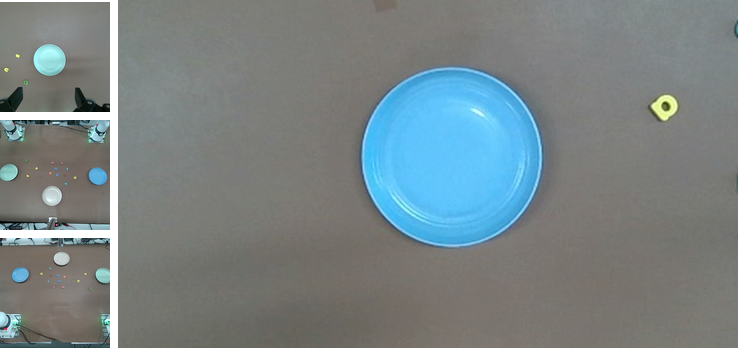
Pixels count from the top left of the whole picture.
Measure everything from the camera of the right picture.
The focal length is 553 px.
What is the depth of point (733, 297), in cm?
64.6
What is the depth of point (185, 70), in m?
0.620
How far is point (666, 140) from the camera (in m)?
0.623
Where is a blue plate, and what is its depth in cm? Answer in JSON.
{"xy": [451, 157], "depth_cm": 62.1}
